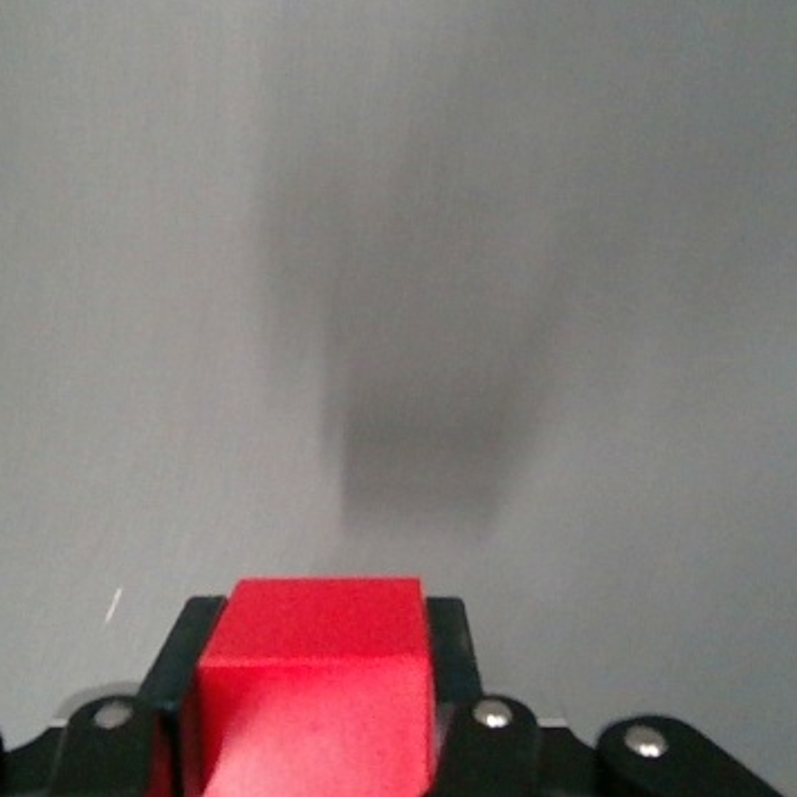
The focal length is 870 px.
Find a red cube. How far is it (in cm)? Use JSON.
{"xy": [315, 674], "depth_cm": 12.7}
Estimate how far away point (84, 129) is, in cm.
20.5
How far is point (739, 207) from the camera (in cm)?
19.8
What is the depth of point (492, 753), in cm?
10.8
